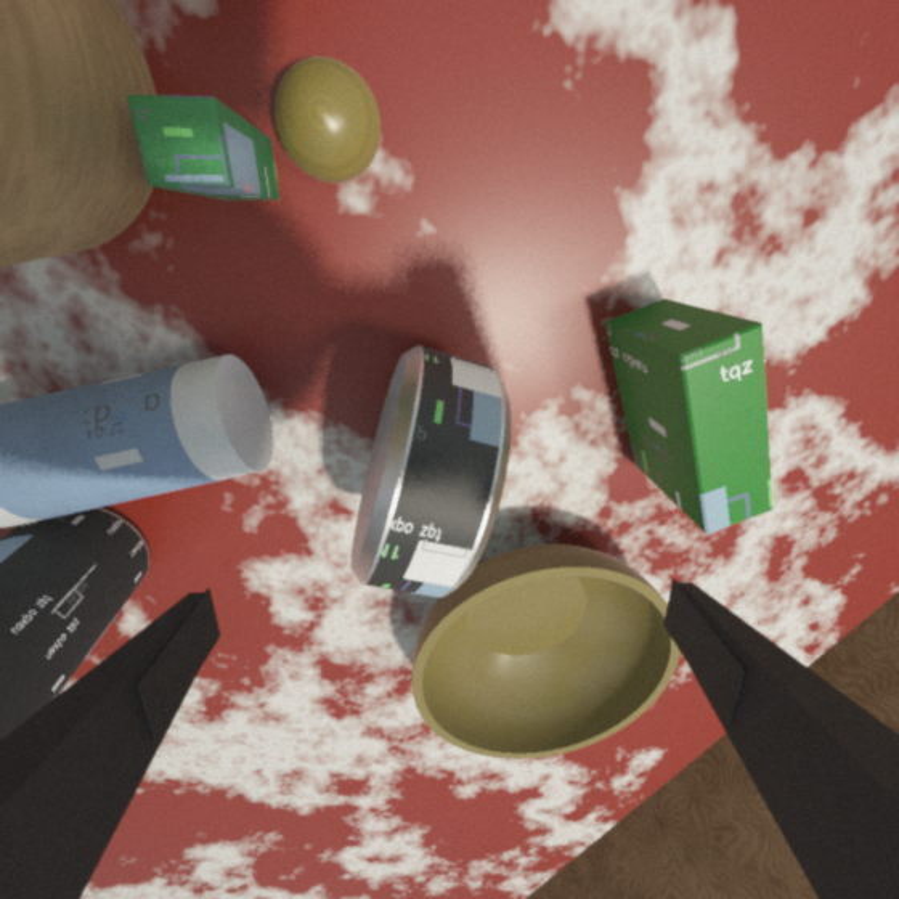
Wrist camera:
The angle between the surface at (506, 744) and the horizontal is 85°.
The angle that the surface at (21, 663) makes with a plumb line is 0°.
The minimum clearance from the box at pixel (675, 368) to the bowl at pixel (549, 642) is 36 millimeters.
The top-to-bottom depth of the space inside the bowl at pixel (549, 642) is 41 millimeters.
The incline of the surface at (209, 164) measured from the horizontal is 0°.
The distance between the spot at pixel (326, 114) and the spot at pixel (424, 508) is 113 millimeters.
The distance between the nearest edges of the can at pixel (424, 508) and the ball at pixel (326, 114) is 56 millimeters.
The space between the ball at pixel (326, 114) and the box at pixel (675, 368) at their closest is 107 millimeters.
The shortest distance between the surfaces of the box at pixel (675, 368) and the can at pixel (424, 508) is 53 millimeters.
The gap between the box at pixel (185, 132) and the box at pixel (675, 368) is 134 millimeters.
